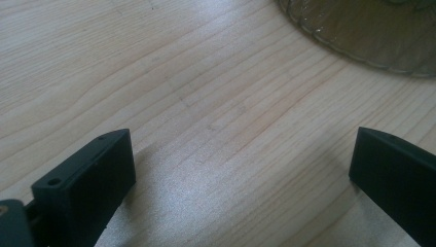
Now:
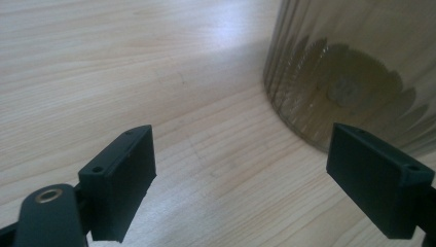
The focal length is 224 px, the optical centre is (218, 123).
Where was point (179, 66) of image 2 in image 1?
out of view
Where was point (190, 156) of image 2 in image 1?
[174, 106]
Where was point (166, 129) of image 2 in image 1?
[133, 73]
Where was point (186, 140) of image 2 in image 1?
[165, 84]
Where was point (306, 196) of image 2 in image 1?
hidden
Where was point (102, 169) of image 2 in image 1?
on the gripper
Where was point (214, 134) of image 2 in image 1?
[206, 69]
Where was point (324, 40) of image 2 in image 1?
out of view
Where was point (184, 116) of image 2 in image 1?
[159, 52]
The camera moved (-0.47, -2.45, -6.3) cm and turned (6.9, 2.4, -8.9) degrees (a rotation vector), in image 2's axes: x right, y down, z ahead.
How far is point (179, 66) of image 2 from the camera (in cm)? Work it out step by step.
Match in image 1: out of view, so can't triangulate
Depth: about 22.5 cm
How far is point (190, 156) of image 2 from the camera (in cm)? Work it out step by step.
Match in image 1: (174, 106)
Lens distortion: small
Without the rotation = (174, 106) rotated by (-6.9, -2.4, 8.9) degrees = (165, 126)
Shift in y = 126 - 156 = -30 px
Pixels from centre = 126 - 123 = 3 px
Depth = (focal length * move down - pixels from centre * move ahead) / shift = (224 * (-2.45) - 3 * (-6.3)) / (-30) = (-548.8 - (-18.9)) / (-30) = -529.9 / (-30) = 17.7 cm
